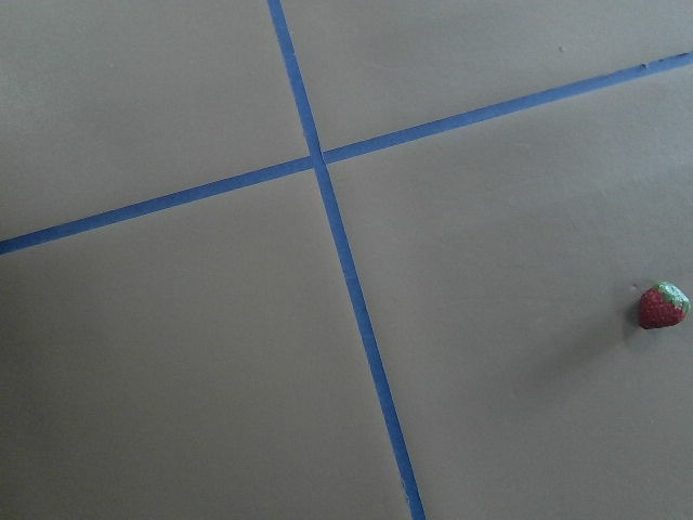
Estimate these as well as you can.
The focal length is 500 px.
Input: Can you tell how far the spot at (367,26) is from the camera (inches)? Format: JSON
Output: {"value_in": 15.5}
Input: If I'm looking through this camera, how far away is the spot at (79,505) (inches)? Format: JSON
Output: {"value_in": 14.6}
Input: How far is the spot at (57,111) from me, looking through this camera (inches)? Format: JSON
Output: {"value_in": 15.2}
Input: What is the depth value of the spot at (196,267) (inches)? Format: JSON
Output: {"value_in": 15.0}
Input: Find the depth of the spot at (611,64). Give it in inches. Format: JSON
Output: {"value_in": 15.5}
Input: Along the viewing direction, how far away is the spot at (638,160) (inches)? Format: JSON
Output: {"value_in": 15.3}
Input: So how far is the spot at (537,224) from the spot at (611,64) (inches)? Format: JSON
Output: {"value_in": 5.5}
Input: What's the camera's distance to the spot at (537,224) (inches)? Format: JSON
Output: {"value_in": 15.2}
